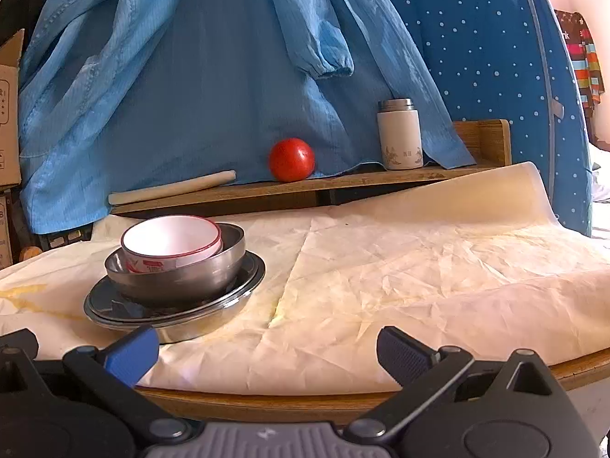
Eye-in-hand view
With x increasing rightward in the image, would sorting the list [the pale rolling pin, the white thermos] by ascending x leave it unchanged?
Yes.
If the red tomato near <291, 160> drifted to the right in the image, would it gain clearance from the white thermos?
No.
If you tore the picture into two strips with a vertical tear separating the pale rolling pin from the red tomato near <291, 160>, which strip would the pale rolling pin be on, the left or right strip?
Left.
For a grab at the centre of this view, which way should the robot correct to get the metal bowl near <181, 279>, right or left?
Left.
